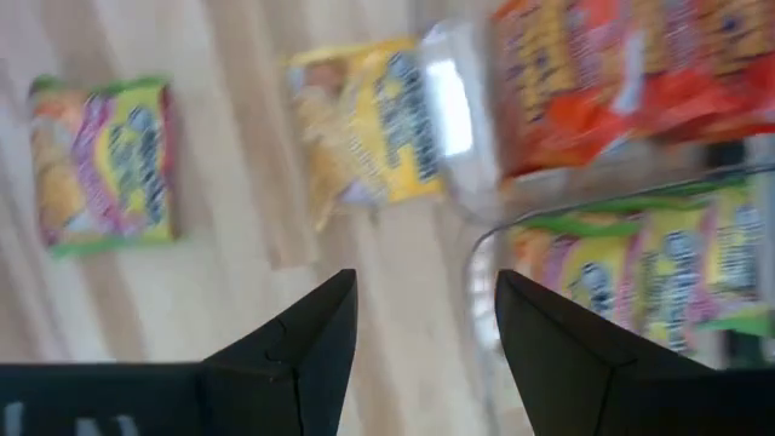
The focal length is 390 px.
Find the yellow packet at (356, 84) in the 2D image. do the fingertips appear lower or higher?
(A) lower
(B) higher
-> A
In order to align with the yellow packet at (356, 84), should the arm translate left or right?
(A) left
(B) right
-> A
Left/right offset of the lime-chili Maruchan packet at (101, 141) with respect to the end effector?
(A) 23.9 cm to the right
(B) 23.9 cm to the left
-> B
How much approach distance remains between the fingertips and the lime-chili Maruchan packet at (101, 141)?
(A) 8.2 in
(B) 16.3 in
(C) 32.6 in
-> A
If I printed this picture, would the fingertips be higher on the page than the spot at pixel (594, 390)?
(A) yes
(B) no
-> A
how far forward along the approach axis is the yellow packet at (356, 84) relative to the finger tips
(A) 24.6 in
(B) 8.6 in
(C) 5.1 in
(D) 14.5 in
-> B
